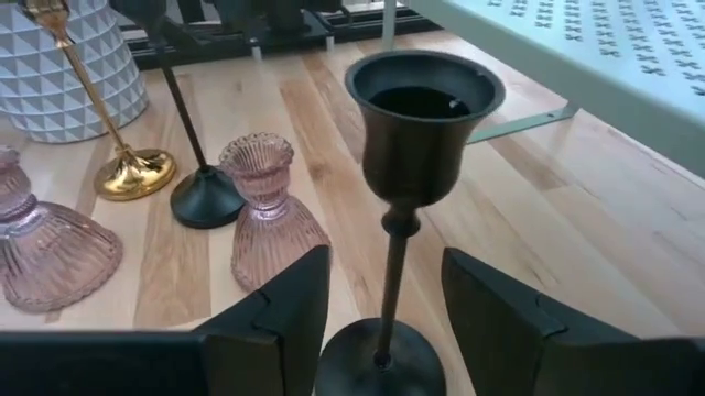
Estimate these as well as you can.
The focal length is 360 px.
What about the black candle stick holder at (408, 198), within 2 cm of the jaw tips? no
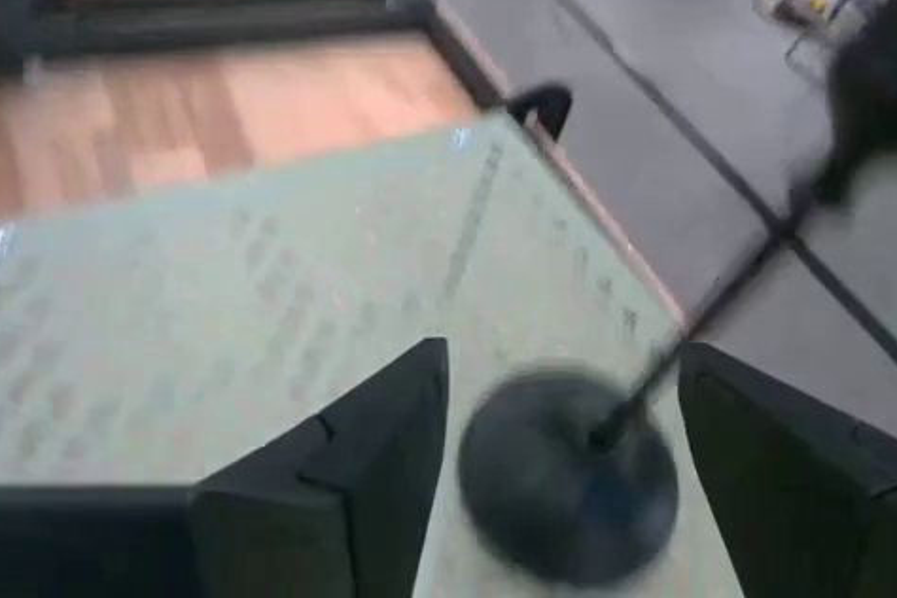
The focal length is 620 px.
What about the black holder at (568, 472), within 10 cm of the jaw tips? yes
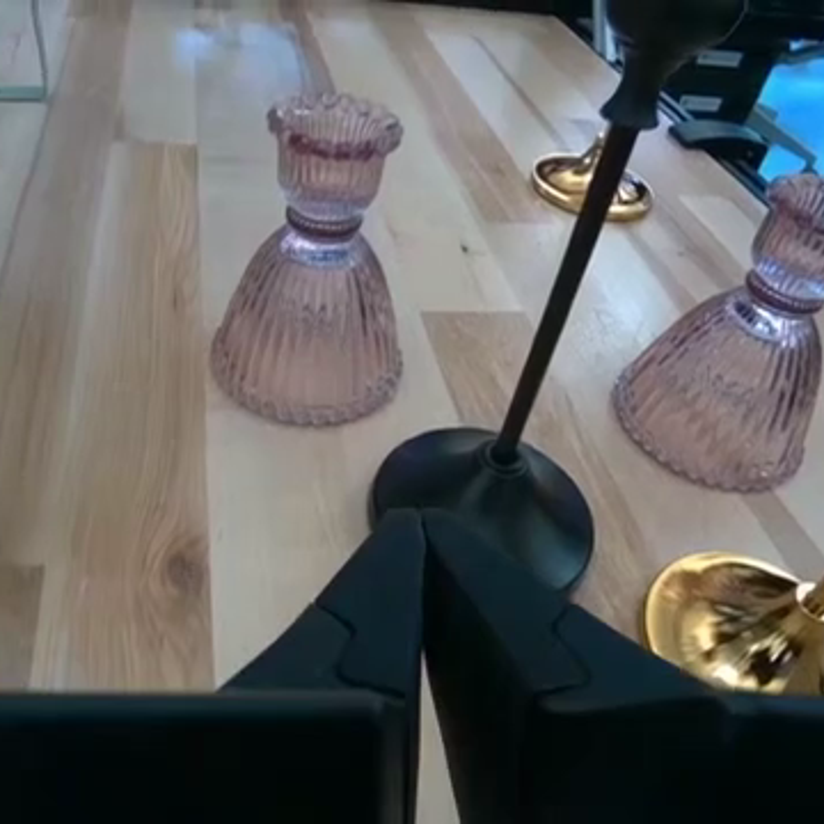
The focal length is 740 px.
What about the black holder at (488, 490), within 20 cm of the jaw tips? yes
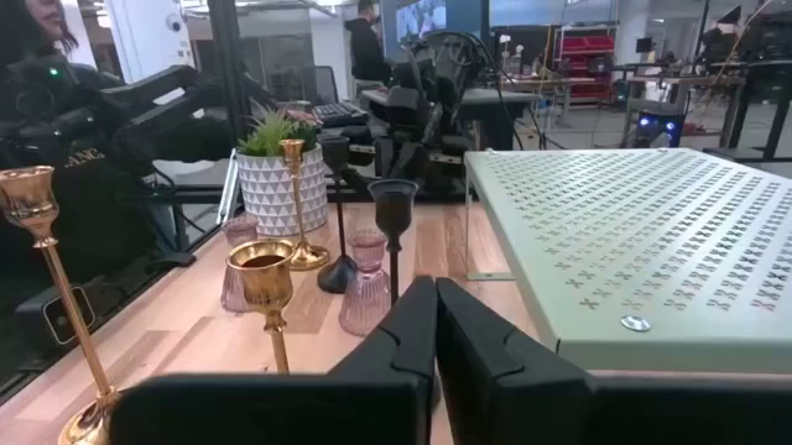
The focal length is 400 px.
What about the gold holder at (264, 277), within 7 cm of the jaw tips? no
